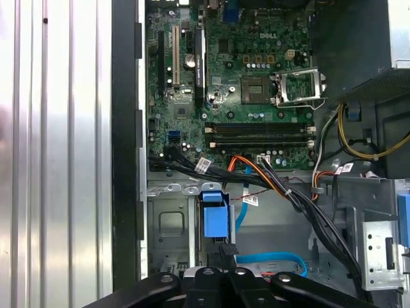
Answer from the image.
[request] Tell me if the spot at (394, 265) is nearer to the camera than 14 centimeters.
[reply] Nope
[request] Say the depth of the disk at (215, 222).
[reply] ~22.3 centimeters
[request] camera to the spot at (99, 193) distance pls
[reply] ~37.2 centimeters
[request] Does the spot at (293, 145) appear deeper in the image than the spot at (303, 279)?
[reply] Yep
